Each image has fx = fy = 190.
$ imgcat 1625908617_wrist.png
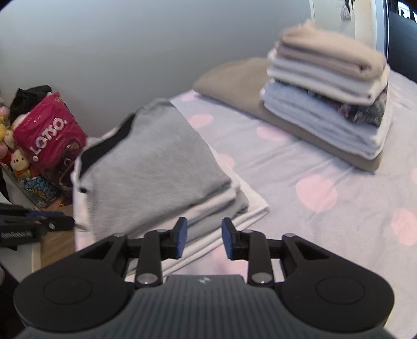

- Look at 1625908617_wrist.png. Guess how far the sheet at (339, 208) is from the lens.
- about 22.9 cm
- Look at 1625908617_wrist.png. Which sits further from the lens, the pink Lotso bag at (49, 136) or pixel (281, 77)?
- the pink Lotso bag at (49, 136)
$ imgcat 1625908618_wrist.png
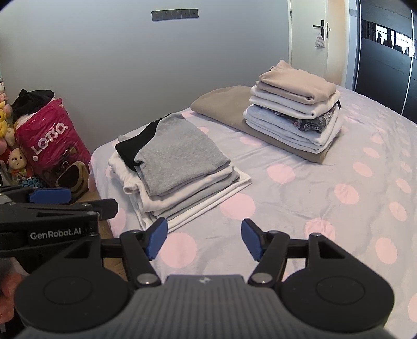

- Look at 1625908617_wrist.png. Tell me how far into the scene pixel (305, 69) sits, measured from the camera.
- about 22.3 cm
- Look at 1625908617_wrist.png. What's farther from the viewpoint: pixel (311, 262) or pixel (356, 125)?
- pixel (356, 125)
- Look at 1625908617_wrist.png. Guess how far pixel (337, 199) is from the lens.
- about 24.0 cm
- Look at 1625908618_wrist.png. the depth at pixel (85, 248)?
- about 7.4 cm
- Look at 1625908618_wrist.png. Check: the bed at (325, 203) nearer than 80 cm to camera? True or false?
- true
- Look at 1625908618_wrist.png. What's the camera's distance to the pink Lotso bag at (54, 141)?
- about 94.2 cm
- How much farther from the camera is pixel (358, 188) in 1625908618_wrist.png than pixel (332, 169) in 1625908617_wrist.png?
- 10.3 cm
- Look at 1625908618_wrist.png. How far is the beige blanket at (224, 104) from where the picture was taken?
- about 65.9 cm
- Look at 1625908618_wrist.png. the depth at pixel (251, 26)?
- about 148.0 cm
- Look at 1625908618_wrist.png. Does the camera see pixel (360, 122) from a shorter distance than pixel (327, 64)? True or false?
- true
